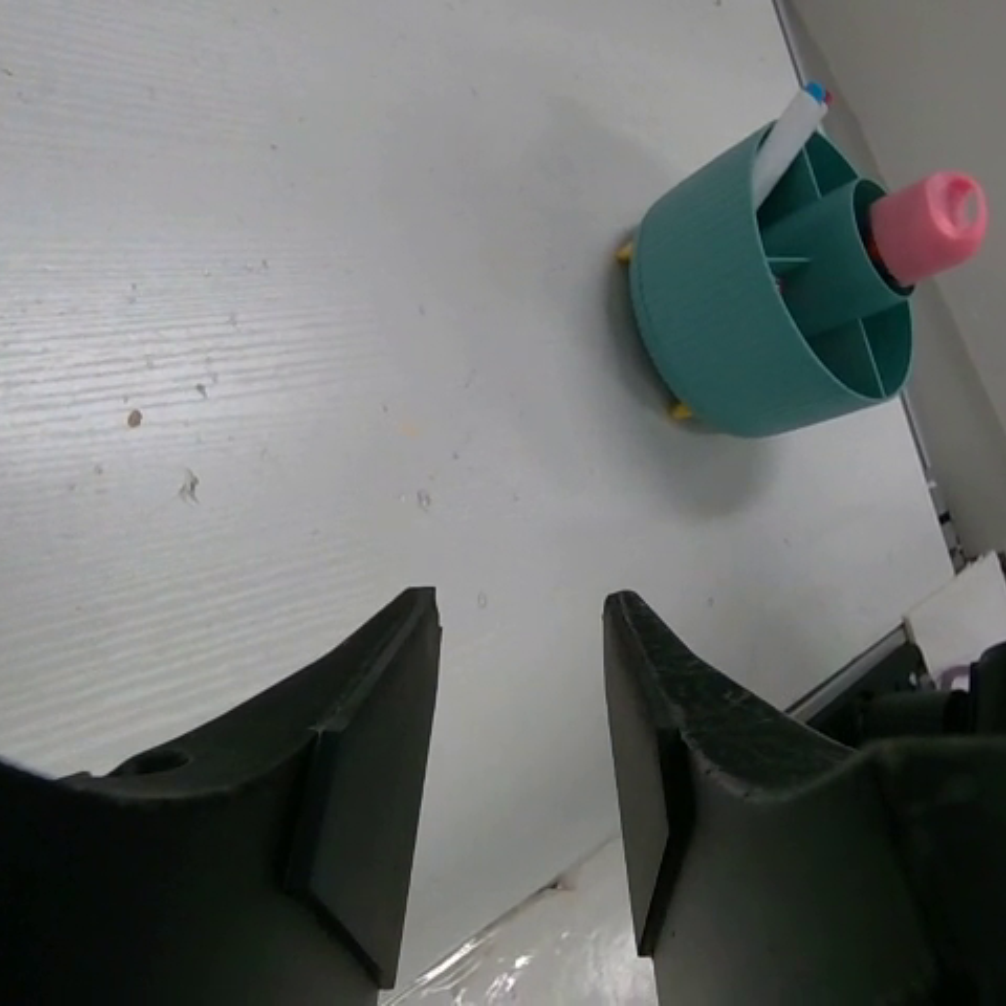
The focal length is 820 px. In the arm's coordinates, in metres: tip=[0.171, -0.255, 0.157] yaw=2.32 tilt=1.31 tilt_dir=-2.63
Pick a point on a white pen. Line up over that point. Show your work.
White pen: pixel (803, 114)
Going straight down, the gripper lands at: (218, 688)
Gap right in the image ≈ 0.198 m
Gap up in the image ≈ 0.272 m
Image right, in the arm's axes = (cos(yaw), sin(yaw)) = (cos(2.32), sin(2.32)) = (-0.681, 0.732)
Image up, in the arm's axes = (-sin(yaw), cos(yaw)) = (-0.732, -0.681)
Move = gap right * image right + gap up * image up = 0.198 * (-0.681, 0.732) + 0.272 * (-0.732, -0.681) = (-0.334, -0.040) m
Goal = tip + move = (0.171, -0.255) + (-0.334, -0.040) = (-0.163, -0.295) m
Distance to move = sqrt((-0.334)^2 + (-0.040)^2) = 0.336 m
Lined up before moving (within 0.02 m)? 0.336 >= 0.02, so no
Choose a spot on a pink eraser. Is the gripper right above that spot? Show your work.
Pink eraser: pixel (929, 225)
Going straight down, the gripper lands at: (218, 688)
Gap right in the image ≈ 0.227 m
Gap up in the image ≈ 0.201 m
Image right, in the arm's axes = (cos(yaw), sin(yaw)) = (cos(2.32), sin(2.32)) = (-0.681, 0.732)
Image up, in the arm's axes = (-sin(yaw), cos(yaw)) = (-0.732, -0.681)
Move = gap right * image right + gap up * image up = 0.227 * (-0.681, 0.732) + 0.201 * (-0.732, -0.681) = (-0.302, 0.029) m
Goal = tip + move = (0.171, -0.255) + (-0.302, 0.029) = (-0.131, -0.226) m
Distance to move = sqrt((-0.302)^2 + 0.029^2) = 0.303 m
Lined up (within 0.02 m)? 0.303 >= 0.02, so no
